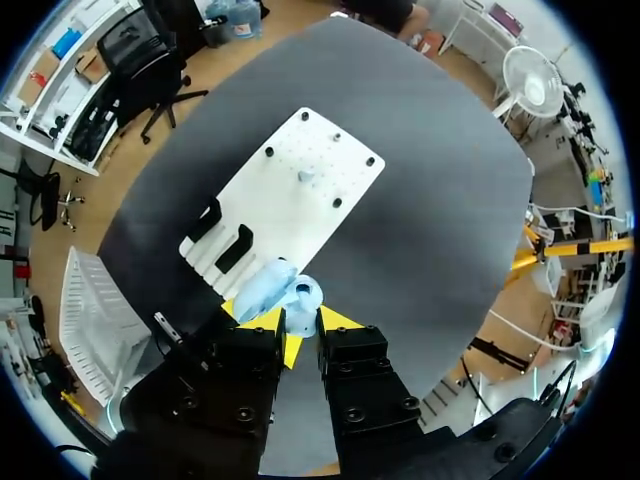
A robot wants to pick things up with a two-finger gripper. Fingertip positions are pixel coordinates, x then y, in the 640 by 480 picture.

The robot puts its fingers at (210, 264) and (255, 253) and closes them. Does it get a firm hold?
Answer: No

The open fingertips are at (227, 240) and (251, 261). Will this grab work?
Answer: Yes

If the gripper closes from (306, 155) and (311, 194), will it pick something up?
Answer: Yes

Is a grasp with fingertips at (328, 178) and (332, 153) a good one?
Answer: No

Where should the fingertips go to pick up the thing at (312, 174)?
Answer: [[306, 162], [306, 187]]

